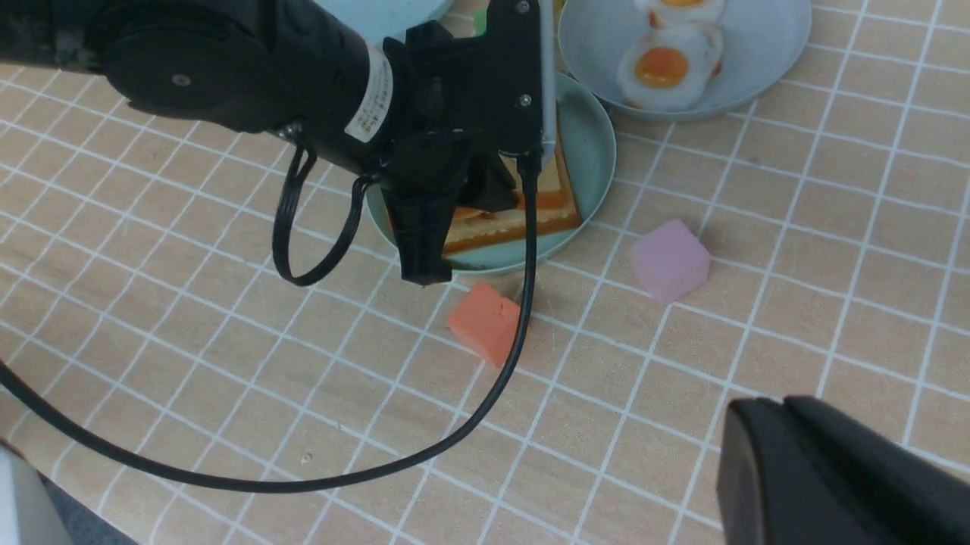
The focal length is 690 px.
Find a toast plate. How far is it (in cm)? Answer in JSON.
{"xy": [587, 135], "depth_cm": 50.7}
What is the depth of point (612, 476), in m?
0.397
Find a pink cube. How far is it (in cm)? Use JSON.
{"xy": [668, 254], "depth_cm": 41.8}
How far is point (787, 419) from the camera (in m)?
0.100
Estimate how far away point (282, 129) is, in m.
0.282
